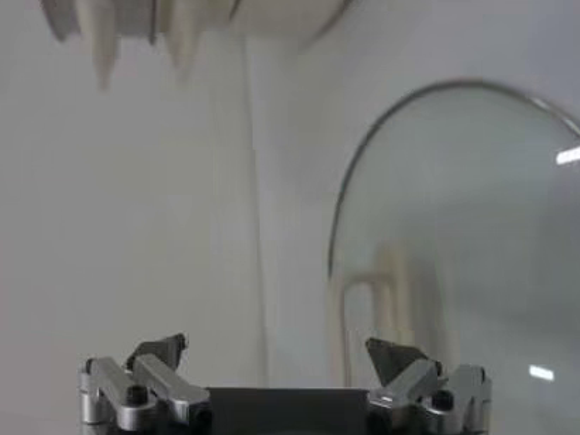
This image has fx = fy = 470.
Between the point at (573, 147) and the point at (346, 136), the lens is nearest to the point at (573, 147).
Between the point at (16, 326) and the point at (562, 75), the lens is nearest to the point at (562, 75).
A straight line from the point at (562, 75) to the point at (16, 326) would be 23.2 inches long.
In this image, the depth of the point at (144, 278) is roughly 23.0 inches.
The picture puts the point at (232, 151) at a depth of 24.5 inches.
